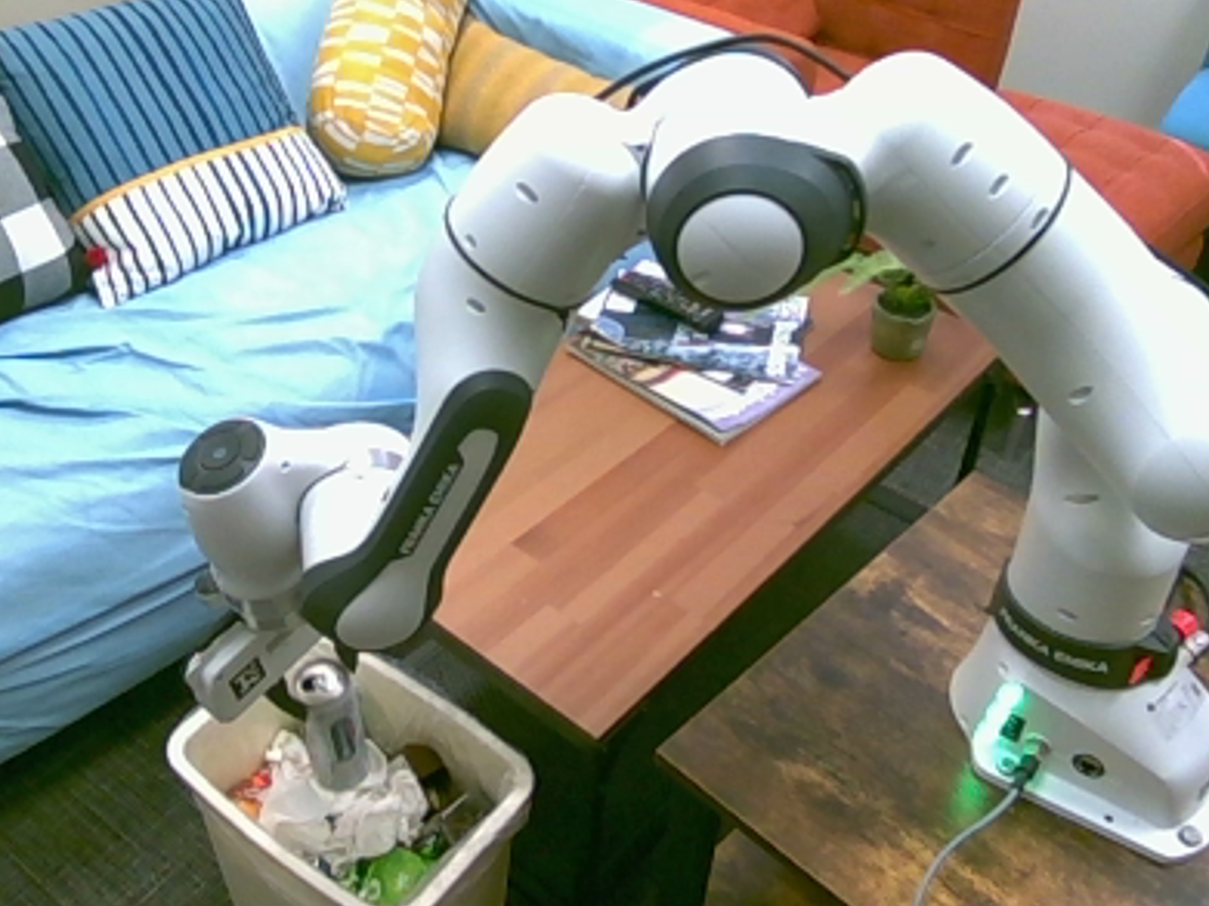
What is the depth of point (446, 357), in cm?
79.7
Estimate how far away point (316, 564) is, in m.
0.873
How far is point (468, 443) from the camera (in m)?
0.804
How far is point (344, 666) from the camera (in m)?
1.129
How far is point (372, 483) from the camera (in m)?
0.900
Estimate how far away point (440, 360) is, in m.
0.801
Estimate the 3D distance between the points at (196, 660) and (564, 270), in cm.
45.4
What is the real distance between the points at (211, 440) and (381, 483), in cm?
12.9
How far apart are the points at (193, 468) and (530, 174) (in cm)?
33.9
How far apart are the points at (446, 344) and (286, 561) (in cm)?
25.3
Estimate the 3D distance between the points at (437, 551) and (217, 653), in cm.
24.8
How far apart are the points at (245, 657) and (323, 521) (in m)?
0.181
